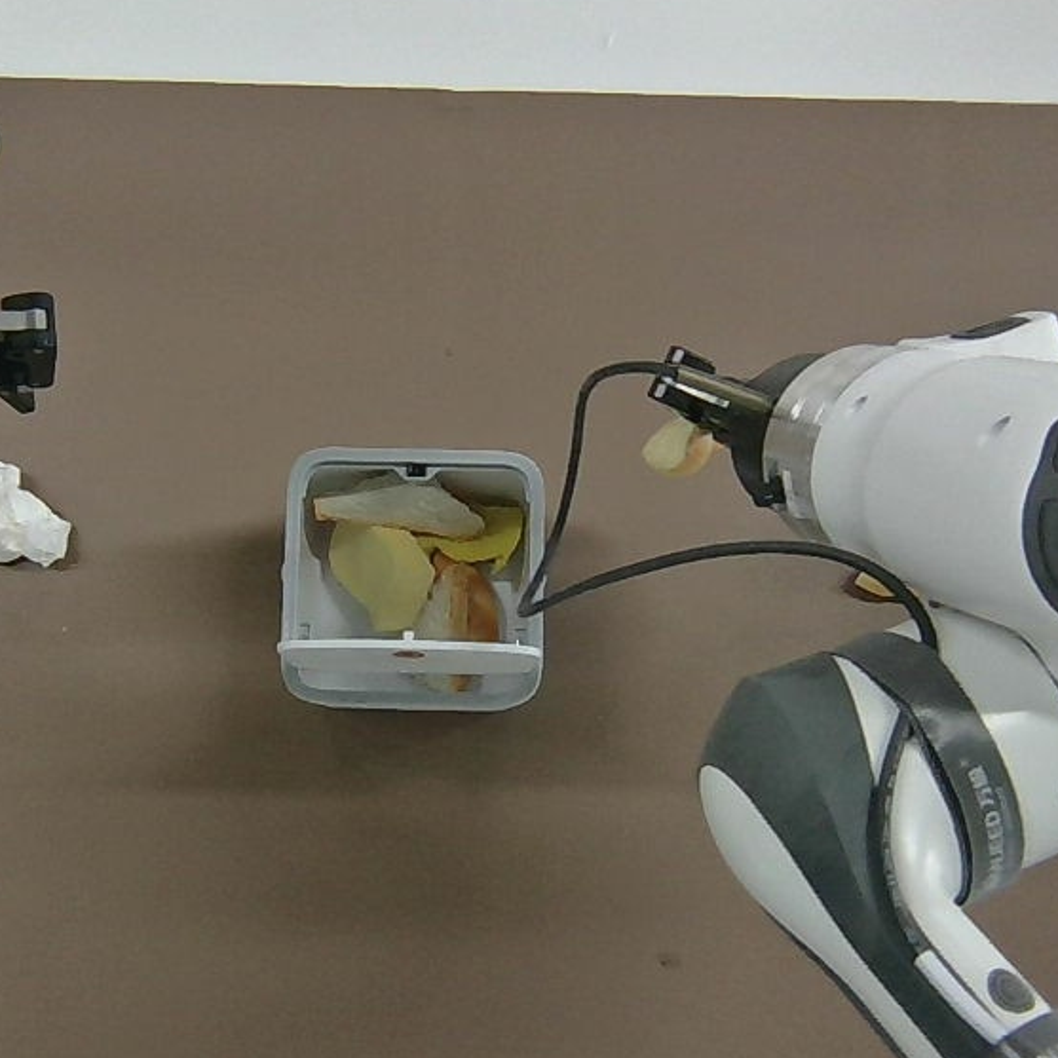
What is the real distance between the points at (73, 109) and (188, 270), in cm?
14.6
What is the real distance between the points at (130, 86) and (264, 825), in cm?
53.0
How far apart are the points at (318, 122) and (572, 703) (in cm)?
45.0
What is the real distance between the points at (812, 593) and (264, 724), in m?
0.380
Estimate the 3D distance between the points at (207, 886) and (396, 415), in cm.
34.1
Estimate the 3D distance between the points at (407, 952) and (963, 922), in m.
0.495
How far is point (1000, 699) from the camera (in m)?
0.437
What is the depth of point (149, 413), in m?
0.894
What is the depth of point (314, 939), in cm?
85.2
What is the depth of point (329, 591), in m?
0.877
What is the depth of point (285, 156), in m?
0.926
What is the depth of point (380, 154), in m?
0.928
